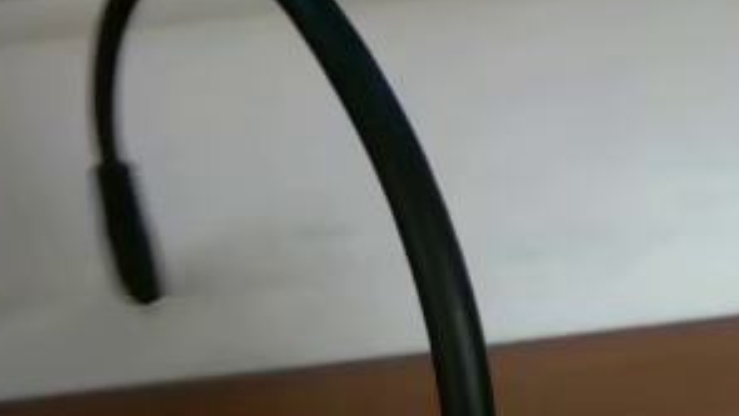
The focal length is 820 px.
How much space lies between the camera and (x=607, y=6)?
0.456 metres

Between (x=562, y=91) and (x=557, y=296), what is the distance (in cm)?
21.8

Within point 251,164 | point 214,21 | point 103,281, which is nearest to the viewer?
point 214,21

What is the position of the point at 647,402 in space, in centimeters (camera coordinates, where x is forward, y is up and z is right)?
(64.6, -16.0, 22.8)

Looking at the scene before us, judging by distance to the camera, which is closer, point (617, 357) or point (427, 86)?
point (427, 86)

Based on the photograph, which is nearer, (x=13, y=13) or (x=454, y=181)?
(x=13, y=13)

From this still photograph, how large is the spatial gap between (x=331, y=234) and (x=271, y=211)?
48 millimetres

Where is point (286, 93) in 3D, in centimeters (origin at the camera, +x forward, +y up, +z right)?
(51.1, 7.0, -4.9)

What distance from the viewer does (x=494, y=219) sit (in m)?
0.593

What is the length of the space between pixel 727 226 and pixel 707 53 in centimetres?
17.4

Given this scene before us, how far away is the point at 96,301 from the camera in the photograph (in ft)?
2.186

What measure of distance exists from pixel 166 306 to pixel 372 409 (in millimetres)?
186

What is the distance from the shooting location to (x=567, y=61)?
486 millimetres

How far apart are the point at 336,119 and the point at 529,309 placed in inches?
10.20

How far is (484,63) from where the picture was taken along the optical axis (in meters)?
0.489

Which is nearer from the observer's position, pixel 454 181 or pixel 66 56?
pixel 66 56

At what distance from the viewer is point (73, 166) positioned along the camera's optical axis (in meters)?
0.560

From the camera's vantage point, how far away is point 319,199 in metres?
0.579

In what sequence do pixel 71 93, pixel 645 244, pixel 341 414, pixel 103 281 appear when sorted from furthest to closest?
pixel 341 414 > pixel 103 281 > pixel 645 244 > pixel 71 93

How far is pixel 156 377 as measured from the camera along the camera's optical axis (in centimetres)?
74.7

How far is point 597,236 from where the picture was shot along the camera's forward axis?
0.606 m

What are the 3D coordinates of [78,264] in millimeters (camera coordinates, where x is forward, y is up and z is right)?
(633, -41, -209)

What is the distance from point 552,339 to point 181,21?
414mm
